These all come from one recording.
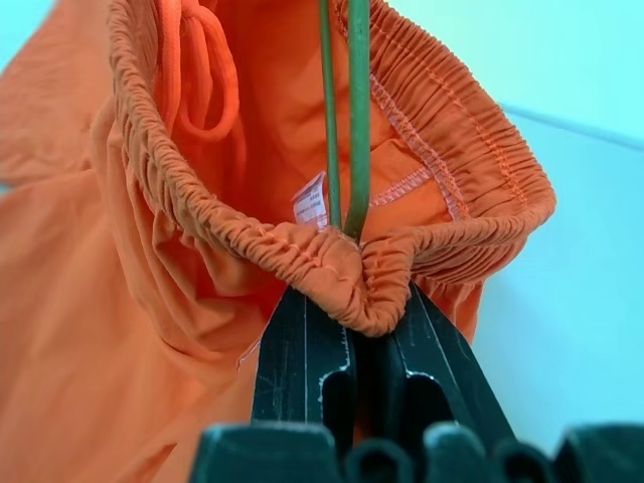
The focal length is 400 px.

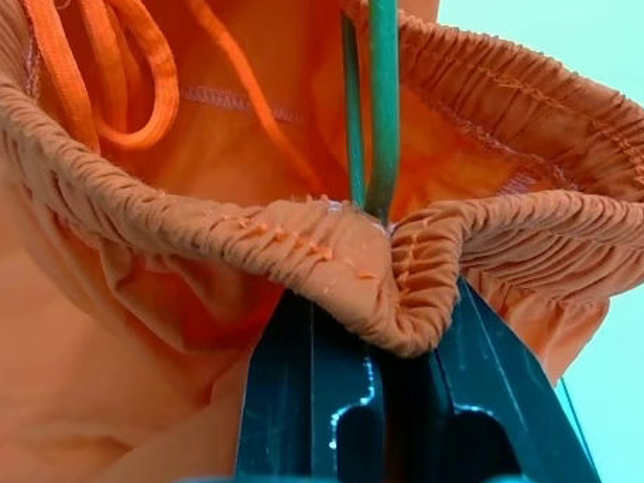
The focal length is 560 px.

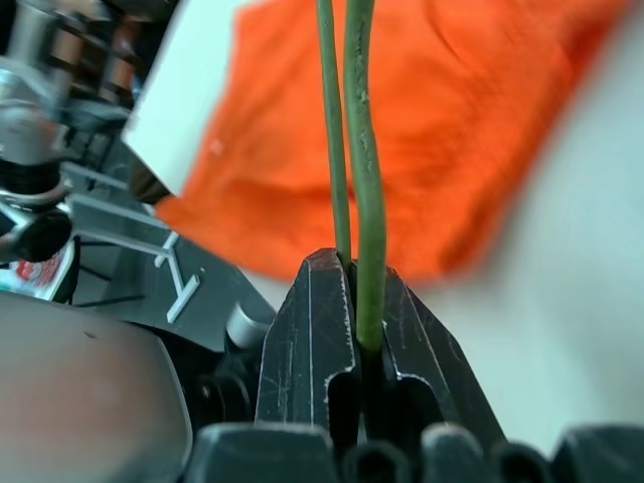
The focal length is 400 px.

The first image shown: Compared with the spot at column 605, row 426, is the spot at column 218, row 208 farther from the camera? yes
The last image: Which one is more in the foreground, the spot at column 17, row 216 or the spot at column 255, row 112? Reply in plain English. That's the spot at column 255, row 112.
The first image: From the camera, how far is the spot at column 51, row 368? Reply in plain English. About 20 centimeters.
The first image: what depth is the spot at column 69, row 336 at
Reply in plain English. 20 centimeters.
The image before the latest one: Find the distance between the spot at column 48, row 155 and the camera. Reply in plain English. It's about 7 centimeters away.
